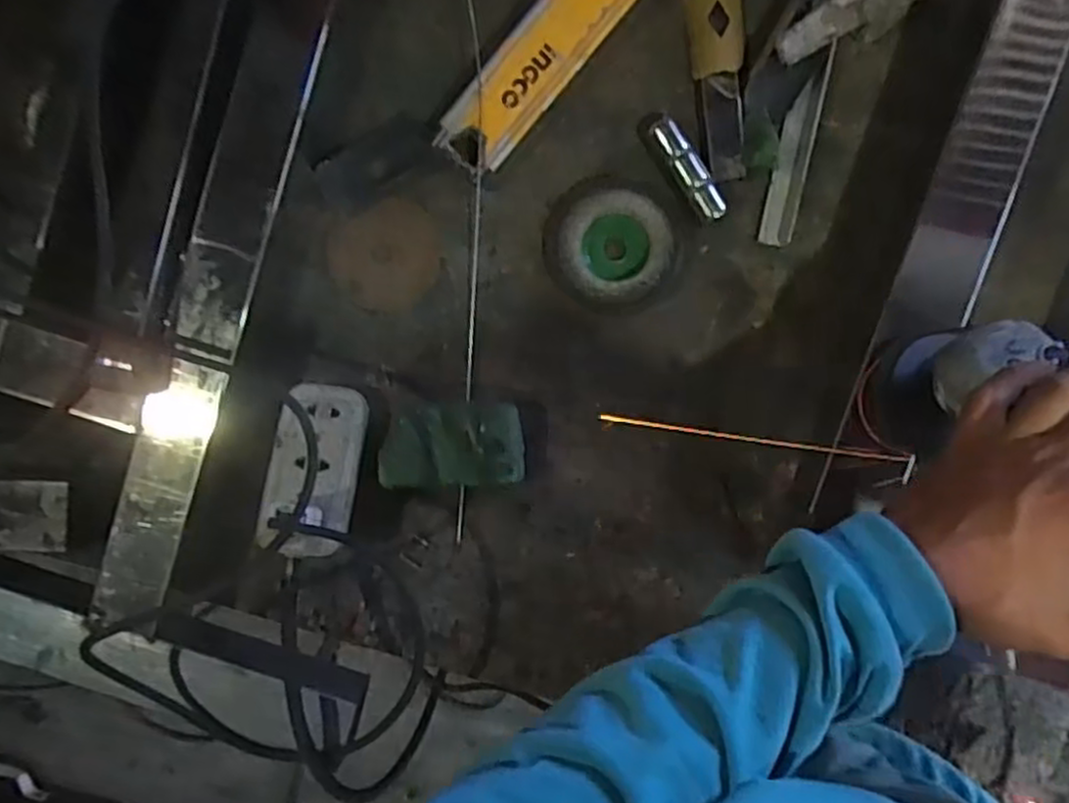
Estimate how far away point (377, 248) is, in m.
0.543
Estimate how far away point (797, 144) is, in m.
0.515
